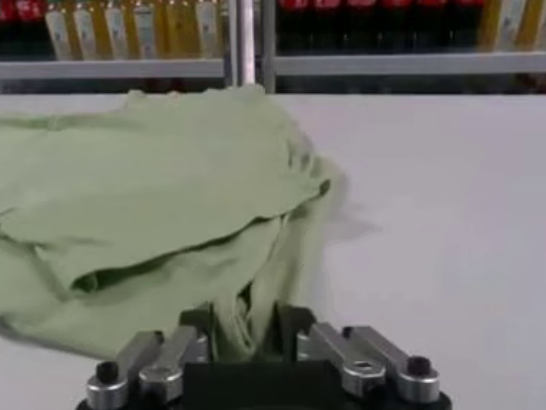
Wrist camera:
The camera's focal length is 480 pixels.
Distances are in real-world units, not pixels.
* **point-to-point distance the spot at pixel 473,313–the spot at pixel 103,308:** 20.5 centimeters
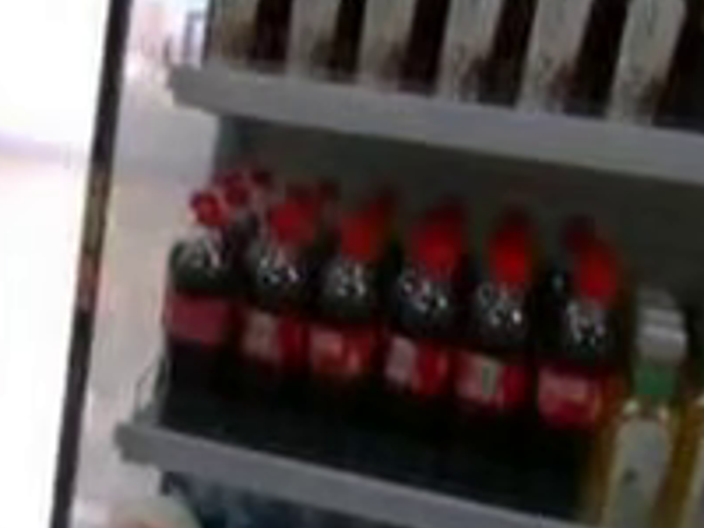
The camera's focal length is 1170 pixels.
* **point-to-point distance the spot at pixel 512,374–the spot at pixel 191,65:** 43.3 centimeters
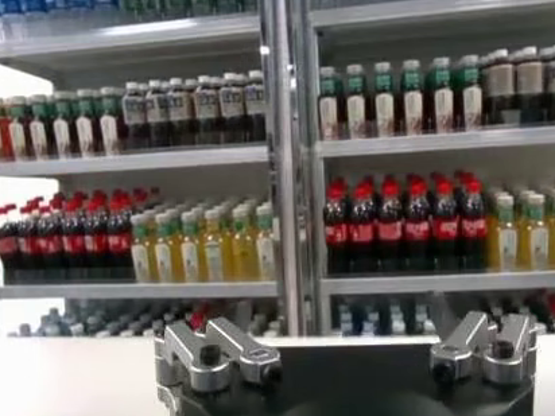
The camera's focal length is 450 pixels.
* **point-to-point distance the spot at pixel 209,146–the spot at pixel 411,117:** 55.3 centimeters
